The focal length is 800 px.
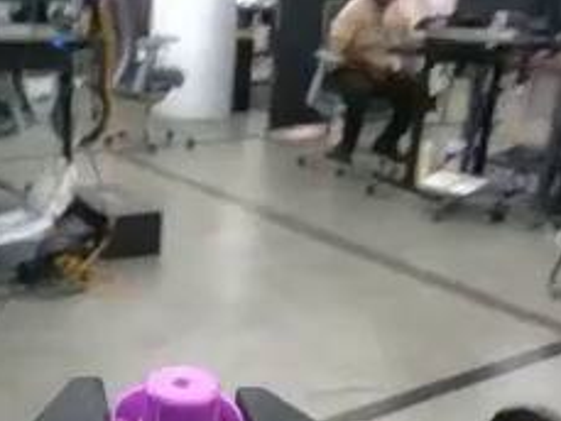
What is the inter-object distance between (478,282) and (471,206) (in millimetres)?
1187

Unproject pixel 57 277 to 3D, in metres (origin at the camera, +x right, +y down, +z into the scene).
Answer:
(-0.927, 0.277, 3.209)

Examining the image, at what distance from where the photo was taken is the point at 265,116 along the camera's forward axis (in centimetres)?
687.8

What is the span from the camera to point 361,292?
11.334 ft

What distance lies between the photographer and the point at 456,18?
4594mm

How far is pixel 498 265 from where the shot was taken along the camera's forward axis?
3.939 meters

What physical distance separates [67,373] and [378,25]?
131.99 inches

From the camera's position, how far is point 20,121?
366.1 centimetres

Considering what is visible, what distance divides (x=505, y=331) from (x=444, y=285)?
451mm

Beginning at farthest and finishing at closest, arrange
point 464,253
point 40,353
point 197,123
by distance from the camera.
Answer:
point 197,123 > point 464,253 > point 40,353

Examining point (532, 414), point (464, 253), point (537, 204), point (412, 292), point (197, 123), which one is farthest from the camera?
point (197, 123)

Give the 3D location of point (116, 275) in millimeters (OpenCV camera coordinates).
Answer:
(-699, 274, 3323)

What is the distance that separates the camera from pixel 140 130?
18.709ft

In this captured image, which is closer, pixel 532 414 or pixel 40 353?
pixel 532 414

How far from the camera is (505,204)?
4667 millimetres

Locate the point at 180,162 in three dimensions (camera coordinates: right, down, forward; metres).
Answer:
(-0.675, -0.315, 5.292)

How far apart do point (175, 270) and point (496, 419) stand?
2.809 meters

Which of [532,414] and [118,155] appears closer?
[532,414]

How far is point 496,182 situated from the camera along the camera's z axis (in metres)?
4.803

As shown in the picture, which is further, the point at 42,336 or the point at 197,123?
the point at 197,123

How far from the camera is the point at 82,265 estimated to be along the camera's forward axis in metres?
3.288

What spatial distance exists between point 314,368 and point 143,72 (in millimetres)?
3680

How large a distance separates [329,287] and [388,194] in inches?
65.73
